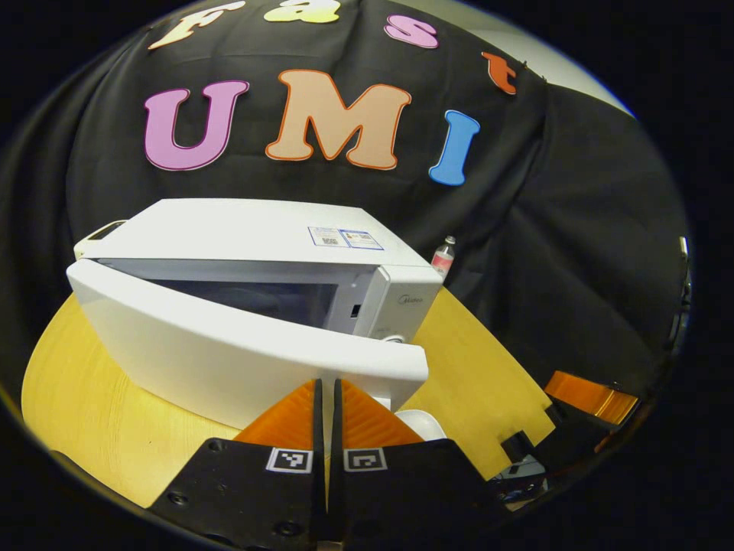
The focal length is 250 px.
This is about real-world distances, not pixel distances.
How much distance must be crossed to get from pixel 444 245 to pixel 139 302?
2.253 feet

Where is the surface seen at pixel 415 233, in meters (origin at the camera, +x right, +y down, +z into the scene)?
(0.158, -0.153, 0.761)

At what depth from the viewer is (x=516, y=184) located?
2.528 feet

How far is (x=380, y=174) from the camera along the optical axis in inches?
24.27

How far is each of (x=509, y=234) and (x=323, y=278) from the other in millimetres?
922

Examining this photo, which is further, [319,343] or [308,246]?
[308,246]

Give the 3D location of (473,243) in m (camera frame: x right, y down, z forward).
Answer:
(0.422, -0.140, 0.890)

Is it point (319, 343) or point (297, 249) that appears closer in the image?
point (319, 343)

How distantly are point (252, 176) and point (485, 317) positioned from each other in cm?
113.0

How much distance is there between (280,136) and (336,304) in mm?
498

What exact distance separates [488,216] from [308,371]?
0.927 meters

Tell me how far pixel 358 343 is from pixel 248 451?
0.326ft

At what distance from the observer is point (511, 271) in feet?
2.968

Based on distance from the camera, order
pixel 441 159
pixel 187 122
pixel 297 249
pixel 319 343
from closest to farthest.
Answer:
pixel 319 343, pixel 297 249, pixel 187 122, pixel 441 159

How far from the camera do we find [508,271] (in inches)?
36.23

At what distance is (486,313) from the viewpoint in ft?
3.455

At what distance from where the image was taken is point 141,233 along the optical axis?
18.2 cm

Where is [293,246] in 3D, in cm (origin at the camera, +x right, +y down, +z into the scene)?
(-7.3, -3.4, 23.7)

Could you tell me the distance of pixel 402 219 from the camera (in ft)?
2.370

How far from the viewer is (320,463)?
0.192 ft

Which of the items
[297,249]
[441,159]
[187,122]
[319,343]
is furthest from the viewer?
[441,159]

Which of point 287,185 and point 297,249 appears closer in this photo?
point 297,249

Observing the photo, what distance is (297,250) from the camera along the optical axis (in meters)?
0.230
